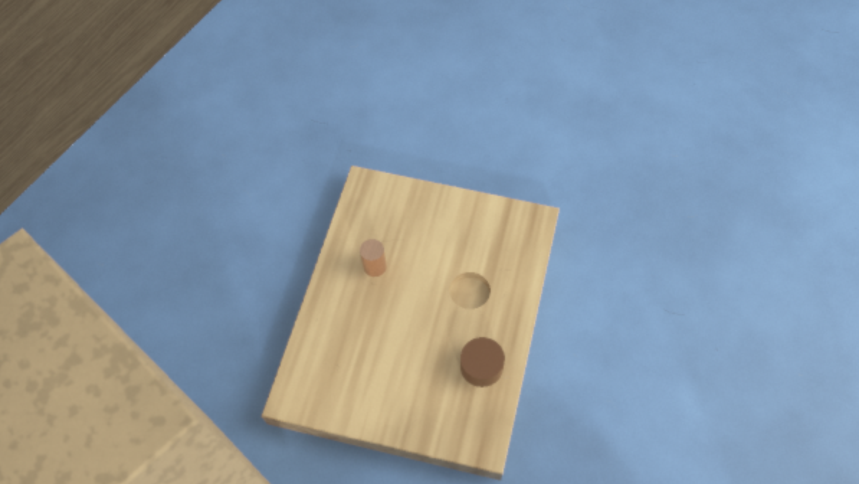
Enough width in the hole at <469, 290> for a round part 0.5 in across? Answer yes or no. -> Yes
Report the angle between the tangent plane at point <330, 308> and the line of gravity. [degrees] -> 90
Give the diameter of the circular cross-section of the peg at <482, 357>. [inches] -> 0.8
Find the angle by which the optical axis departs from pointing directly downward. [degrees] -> 29
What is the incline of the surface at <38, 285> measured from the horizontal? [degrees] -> 0
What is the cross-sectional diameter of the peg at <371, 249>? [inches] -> 0.5
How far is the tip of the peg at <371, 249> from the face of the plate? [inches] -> 0.7
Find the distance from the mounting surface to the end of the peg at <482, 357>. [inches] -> 0.4
